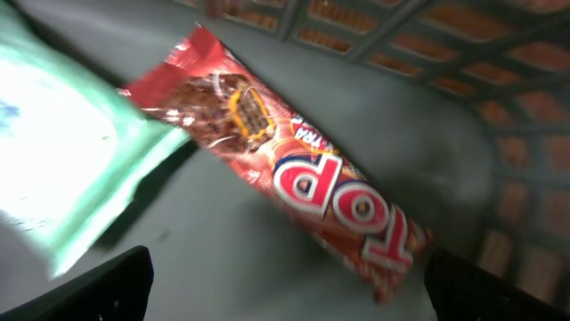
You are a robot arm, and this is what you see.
Shift needed to aim at the pale green packet, excluding any forward motion?
a: left by 8.8 centimeters; down by 2.4 centimeters
b: right by 8.8 centimeters; down by 2.4 centimeters
c: left by 8.8 centimeters; up by 2.4 centimeters
d: right by 8.8 centimeters; up by 2.4 centimeters
-> c
Estimate how much forward motion is left before the fingertips draw level with the pale green packet.
a: 4.4 centimeters
b: 6.2 centimeters
-> a
Which way must you shift to be aligned with the long red snack pack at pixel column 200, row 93: left or right?
a: right
b: left
-> b
The long red snack pack: how far above or below the gripper axis, as the wrist camera sees it?
a: up by 4.0 centimeters
b: down by 4.0 centimeters
-> a
How much more forward travel do the fingers need to be level with the long red snack pack?
a: 3.5 centimeters
b: 24.7 centimeters
c: 12.9 centimeters
d: 6.7 centimeters
-> d
